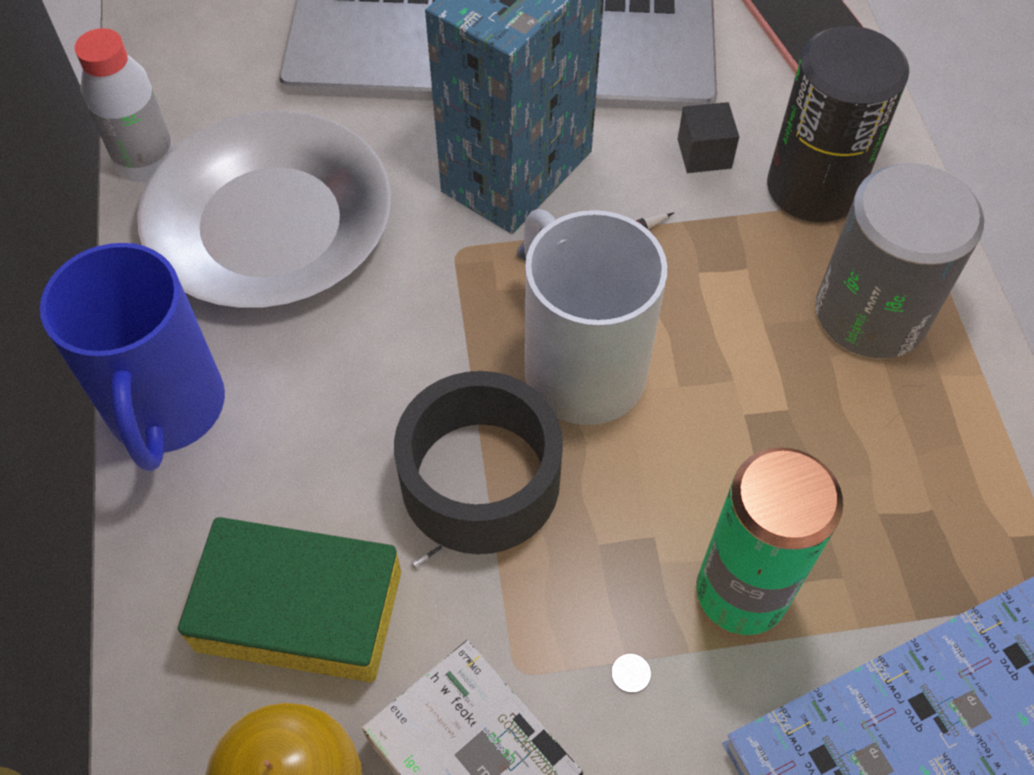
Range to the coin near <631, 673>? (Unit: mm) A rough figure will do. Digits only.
635
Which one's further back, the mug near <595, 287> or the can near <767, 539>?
mug
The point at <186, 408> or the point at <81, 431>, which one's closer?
point at <186, 408>
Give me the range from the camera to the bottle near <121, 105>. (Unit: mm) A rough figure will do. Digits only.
753
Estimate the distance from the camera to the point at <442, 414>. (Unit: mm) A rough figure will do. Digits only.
689
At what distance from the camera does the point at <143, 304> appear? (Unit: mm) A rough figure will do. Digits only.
694
